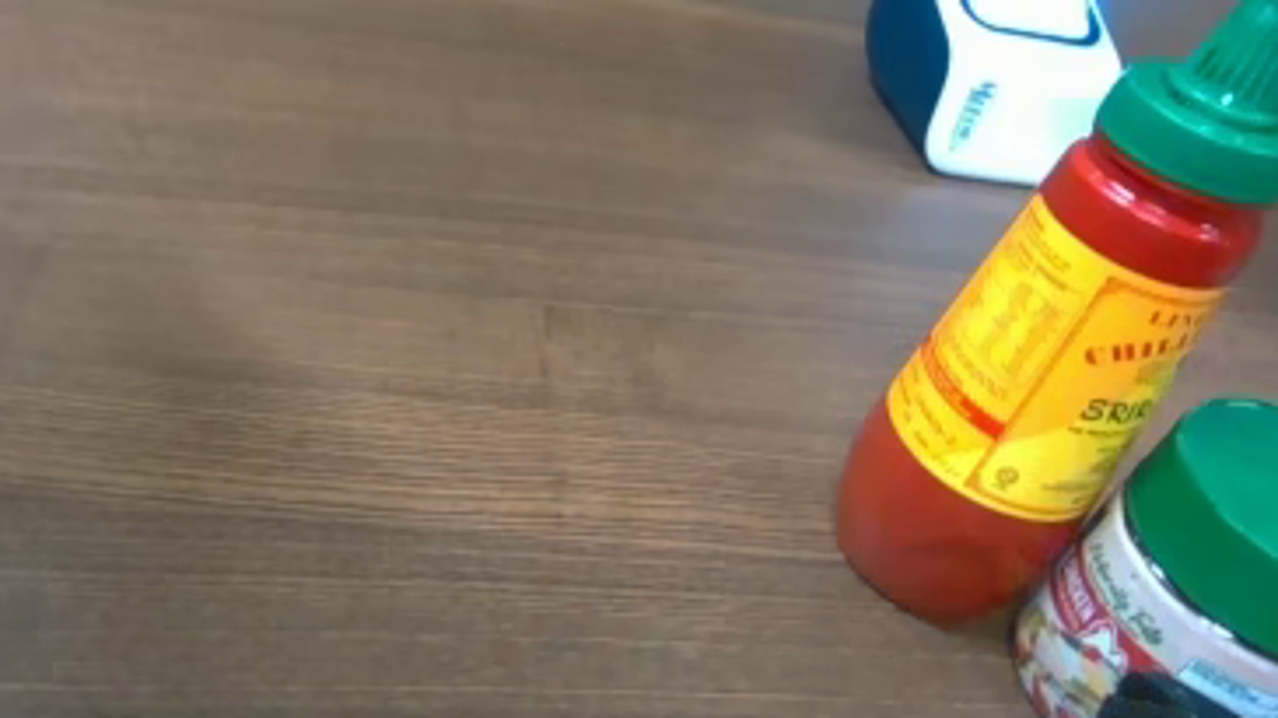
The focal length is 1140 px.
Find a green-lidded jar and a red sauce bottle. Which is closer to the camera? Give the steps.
Green-lidded jar: pixel (1258, 579), depth ≈ 24.2 cm
Red sauce bottle: pixel (1010, 418), depth ≈ 27.4 cm
Compare the depths: 24.2 < 27.4
Answer: green-lidded jar
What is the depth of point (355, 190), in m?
0.424
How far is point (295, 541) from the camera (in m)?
0.300
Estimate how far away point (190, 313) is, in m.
0.358
